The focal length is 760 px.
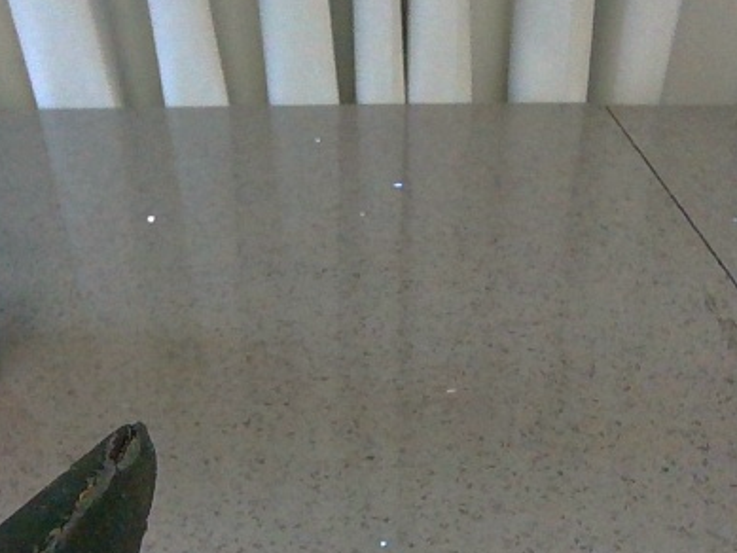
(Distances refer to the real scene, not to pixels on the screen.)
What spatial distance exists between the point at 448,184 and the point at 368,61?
196mm

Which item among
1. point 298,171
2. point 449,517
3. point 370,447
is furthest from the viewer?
point 298,171

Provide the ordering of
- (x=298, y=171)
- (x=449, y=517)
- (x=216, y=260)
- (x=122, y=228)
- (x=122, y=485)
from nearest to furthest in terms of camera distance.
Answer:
(x=122, y=485) → (x=449, y=517) → (x=216, y=260) → (x=122, y=228) → (x=298, y=171)

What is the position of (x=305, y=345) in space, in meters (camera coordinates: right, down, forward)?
(-0.032, 0.035, 0.382)

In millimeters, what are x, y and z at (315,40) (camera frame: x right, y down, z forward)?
(-48, -213, 679)

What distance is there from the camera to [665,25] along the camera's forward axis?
676 millimetres

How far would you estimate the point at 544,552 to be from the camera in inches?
10.56

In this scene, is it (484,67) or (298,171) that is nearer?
(298,171)

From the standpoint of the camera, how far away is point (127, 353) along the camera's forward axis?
380 mm

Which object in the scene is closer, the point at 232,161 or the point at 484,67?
the point at 232,161

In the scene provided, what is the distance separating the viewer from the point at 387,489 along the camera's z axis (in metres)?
0.30

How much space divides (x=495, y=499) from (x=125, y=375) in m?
0.18

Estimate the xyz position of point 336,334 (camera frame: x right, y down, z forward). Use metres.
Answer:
(-0.017, 0.030, 0.389)

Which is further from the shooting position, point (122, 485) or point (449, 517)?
point (449, 517)

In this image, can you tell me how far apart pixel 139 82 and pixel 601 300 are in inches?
19.97

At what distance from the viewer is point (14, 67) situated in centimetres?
71.8

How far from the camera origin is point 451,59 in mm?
685

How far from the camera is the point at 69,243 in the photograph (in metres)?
0.48

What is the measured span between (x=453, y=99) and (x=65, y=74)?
0.36 meters

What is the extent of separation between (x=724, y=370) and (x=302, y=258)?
0.24 m

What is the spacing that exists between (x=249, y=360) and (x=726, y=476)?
0.713ft

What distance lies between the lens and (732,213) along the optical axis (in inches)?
19.86

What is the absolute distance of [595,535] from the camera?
0.27 m
